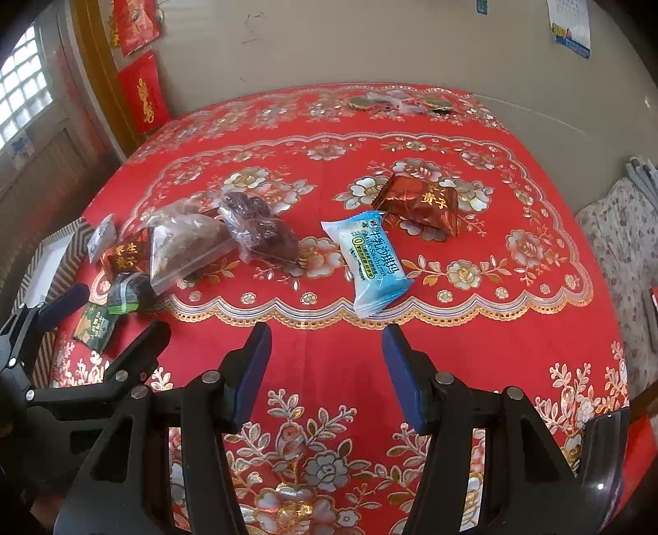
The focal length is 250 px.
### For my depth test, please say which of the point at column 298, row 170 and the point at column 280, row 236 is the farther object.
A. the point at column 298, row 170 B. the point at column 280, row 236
A. the point at column 298, row 170

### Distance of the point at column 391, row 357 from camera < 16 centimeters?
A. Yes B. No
A. Yes

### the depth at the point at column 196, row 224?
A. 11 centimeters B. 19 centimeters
B. 19 centimeters

